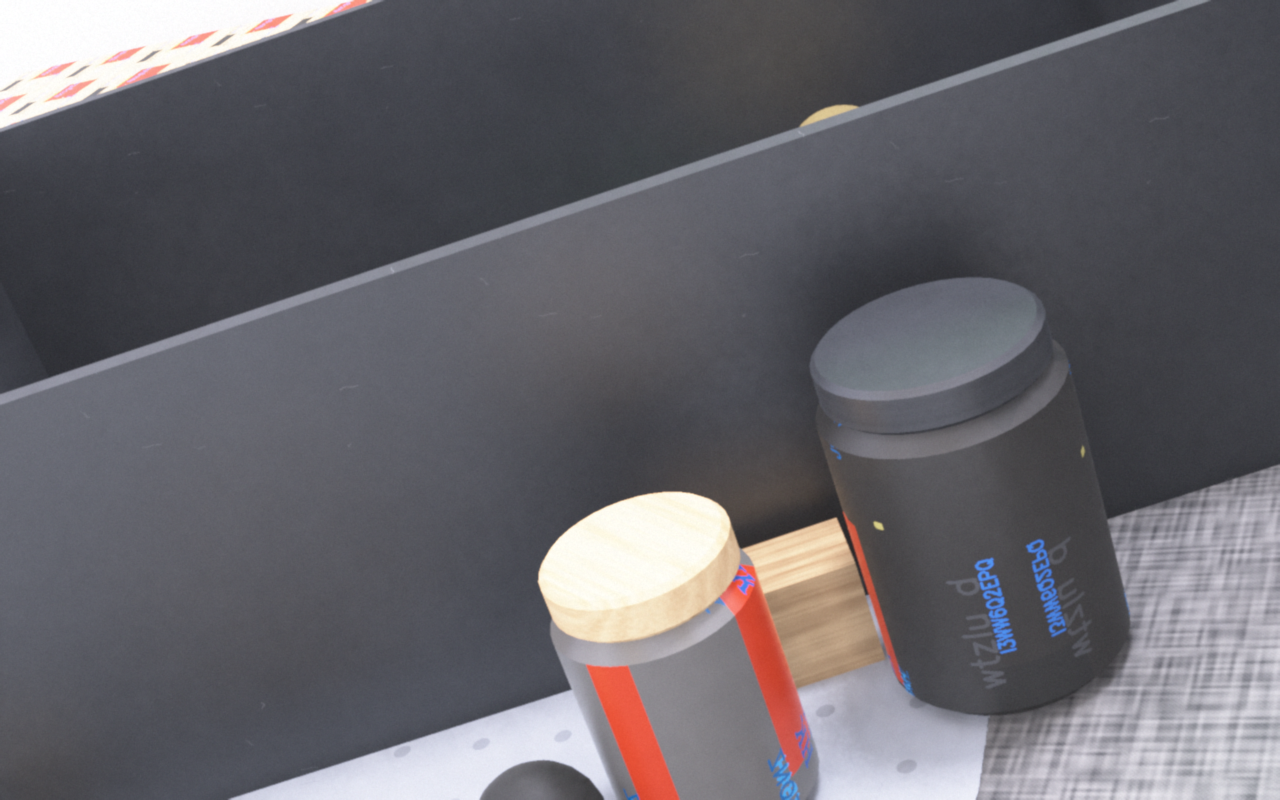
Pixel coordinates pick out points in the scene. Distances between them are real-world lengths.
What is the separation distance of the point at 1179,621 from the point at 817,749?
0.401 feet

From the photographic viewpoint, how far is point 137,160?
99.7cm

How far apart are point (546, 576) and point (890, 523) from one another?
0.103 metres

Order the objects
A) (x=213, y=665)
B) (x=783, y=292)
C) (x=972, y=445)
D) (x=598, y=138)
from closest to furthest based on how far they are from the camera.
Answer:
1. (x=972, y=445)
2. (x=783, y=292)
3. (x=213, y=665)
4. (x=598, y=138)

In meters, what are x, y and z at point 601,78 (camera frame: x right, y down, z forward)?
(-0.020, -0.165, 1.000)

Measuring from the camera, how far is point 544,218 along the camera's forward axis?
621mm

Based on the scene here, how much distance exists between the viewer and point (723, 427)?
0.653m

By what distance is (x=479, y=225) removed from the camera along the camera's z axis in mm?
1028

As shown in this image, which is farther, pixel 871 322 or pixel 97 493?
pixel 97 493

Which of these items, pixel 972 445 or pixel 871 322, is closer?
pixel 972 445

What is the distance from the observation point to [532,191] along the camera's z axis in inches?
40.24

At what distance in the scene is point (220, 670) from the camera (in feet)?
2.219

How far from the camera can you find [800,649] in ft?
2.113

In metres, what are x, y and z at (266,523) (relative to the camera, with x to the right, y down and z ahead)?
(-0.126, 0.042, 0.654)

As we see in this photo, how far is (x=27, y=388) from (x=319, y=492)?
0.100 metres

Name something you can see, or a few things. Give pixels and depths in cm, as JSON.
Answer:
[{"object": "jar", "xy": [971, 495], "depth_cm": 56.1}]

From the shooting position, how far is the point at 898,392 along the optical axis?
21.81 inches

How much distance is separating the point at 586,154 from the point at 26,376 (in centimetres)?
31.3
